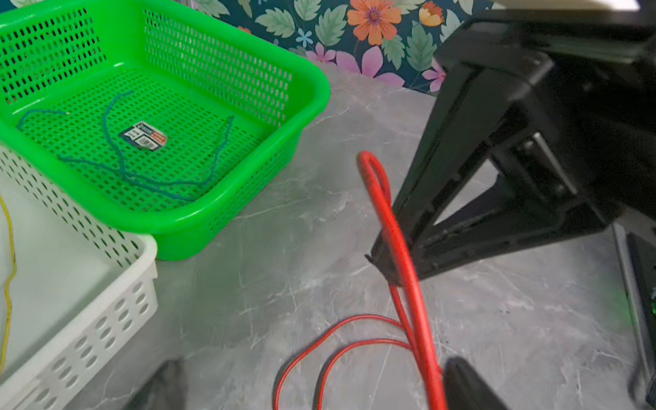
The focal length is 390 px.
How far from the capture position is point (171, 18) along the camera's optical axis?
0.50 meters

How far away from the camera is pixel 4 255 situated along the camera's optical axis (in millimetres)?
347

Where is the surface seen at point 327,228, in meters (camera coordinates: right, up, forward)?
(-0.002, -0.021, 0.418)

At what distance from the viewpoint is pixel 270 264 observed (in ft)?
1.25

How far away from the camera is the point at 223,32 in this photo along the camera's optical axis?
468mm

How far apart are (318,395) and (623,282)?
0.34 m

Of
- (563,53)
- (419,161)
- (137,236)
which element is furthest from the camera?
(137,236)

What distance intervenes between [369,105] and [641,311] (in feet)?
1.26

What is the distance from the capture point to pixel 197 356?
1.050 ft

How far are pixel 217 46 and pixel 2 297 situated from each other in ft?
1.08

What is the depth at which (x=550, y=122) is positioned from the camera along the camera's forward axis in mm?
123

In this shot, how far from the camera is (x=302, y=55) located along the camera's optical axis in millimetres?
713

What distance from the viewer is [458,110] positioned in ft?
0.46

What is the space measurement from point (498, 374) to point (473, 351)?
2.3 cm

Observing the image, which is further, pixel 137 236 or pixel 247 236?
pixel 247 236

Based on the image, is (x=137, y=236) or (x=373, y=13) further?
(x=373, y=13)

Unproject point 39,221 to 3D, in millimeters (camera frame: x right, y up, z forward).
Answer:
(-273, -13, 368)

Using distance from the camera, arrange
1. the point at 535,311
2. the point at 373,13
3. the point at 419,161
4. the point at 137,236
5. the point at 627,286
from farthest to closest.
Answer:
the point at 373,13 > the point at 627,286 > the point at 535,311 > the point at 137,236 > the point at 419,161

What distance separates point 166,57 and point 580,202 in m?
0.55

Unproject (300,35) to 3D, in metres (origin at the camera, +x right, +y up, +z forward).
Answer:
(-0.051, 0.292, 0.686)

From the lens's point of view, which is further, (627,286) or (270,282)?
(627,286)

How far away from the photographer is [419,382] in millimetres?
329

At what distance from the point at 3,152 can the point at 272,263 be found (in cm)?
26.3
